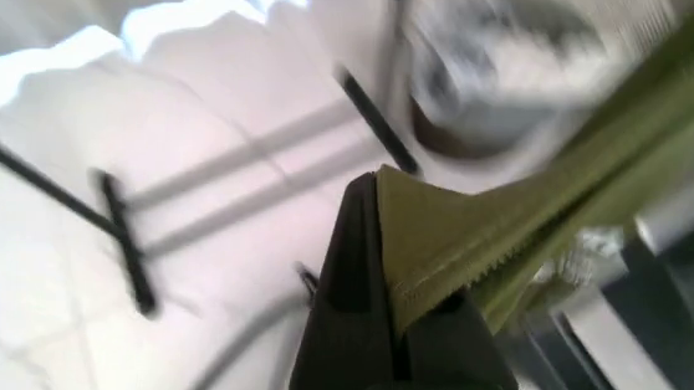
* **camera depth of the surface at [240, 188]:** 105.7 cm
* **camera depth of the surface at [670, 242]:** 45.2 cm
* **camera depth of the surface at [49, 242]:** 98.2 cm
